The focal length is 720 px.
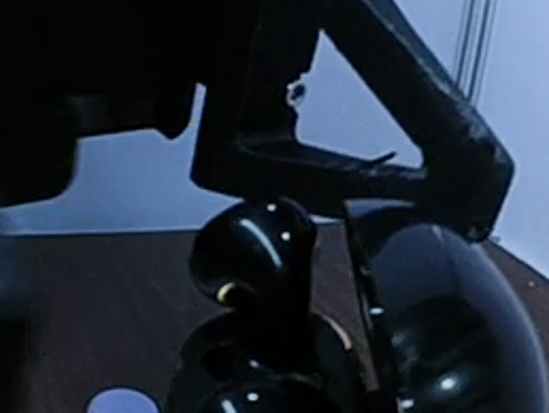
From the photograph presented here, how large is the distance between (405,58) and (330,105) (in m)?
0.762

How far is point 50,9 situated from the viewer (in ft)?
0.416

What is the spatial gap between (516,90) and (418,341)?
868 millimetres

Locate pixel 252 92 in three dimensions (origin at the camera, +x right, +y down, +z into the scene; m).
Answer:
(-0.005, -0.023, 0.147)

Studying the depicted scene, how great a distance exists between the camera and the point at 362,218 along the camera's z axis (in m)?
0.112

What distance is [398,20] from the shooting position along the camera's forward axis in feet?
0.387

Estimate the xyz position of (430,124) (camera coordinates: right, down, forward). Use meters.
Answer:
(0.025, -0.013, 0.112)

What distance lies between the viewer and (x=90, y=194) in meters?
0.762

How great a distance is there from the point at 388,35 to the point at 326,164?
3.1 cm

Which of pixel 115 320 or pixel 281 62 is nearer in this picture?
pixel 281 62

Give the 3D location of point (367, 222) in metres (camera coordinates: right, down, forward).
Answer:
(0.014, 0.002, 0.109)

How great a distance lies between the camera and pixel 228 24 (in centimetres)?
14.6

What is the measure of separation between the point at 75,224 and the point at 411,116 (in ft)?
2.280

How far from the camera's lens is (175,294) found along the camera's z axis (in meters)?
0.670

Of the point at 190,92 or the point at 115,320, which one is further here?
the point at 115,320

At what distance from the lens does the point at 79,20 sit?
0.132m

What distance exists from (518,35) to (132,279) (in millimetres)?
566

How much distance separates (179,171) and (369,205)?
2.272ft

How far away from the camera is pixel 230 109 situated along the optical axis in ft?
0.490

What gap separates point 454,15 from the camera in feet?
3.038
